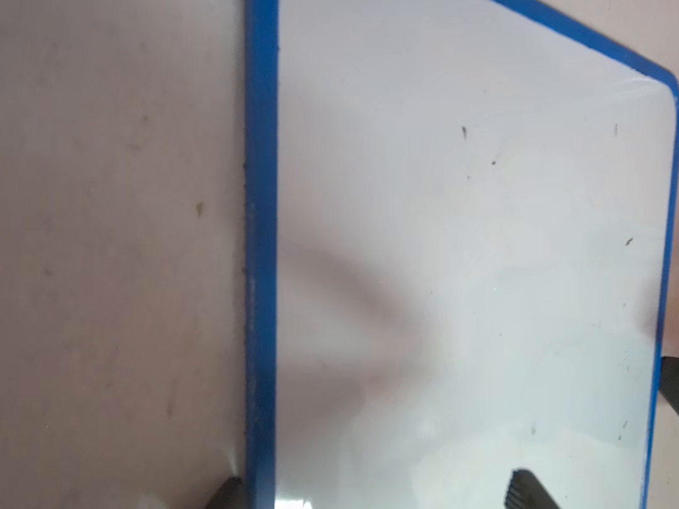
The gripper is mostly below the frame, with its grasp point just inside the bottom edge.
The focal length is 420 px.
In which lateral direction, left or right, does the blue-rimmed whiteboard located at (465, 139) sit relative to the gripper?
right
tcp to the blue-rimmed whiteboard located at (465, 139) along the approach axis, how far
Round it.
about 7 centimeters
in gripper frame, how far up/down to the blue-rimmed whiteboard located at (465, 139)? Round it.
6 centimeters up
